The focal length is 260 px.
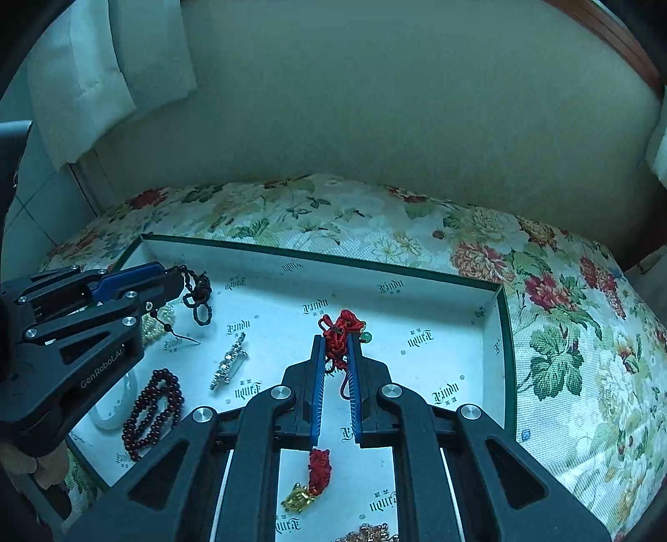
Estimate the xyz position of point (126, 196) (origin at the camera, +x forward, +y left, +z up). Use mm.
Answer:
(404, 468, 186)

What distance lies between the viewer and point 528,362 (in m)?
0.147

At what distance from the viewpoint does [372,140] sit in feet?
1.070

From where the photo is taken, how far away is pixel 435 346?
16.2cm

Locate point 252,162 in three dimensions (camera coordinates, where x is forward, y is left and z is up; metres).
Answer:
(0.377, 0.141, 0.193)

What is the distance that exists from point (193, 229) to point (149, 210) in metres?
0.162

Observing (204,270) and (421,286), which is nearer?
(421,286)

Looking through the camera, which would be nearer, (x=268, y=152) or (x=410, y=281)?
(x=410, y=281)

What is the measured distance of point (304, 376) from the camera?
8.7 cm

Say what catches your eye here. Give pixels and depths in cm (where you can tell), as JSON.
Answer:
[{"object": "red knotted cord ornament", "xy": [341, 332]}, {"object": "box", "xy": [498, 334], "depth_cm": 13.9}, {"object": "dark red bead string", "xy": [154, 409]}, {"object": "rhinestone brooch", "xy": [229, 363], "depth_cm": 15.4}, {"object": "gold charm", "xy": [299, 498]}]

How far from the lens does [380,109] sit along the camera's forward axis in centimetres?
28.9

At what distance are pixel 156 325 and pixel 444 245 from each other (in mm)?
284

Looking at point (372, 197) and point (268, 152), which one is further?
point (268, 152)

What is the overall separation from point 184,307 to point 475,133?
0.409 meters

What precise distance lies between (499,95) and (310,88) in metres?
0.261

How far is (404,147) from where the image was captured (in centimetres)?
32.4

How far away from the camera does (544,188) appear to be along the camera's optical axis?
0.298 metres

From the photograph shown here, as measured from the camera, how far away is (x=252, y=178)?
39.6cm
